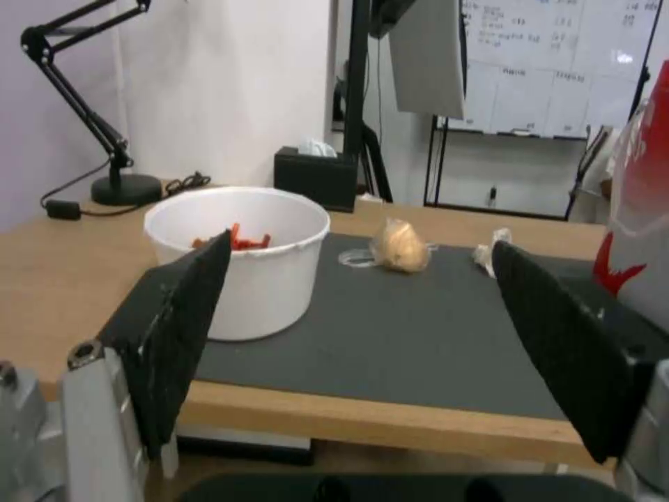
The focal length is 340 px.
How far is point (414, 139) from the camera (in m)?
3.065
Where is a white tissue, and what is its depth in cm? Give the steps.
Position in the image: (312, 147)
Opposite edges: (299, 146), (334, 150)
Apparent size = √((334 - 299)² + (150 - 146)²) = 35 px
Physical size ≈ 8.9 cm
Depth = focal length · physical size / apparent size = 340 · 8.9 / 35 = 86.5 cm
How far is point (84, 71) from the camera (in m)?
0.849
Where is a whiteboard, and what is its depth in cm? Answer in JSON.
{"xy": [554, 65], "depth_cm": 275.2}
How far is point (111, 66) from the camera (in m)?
0.846
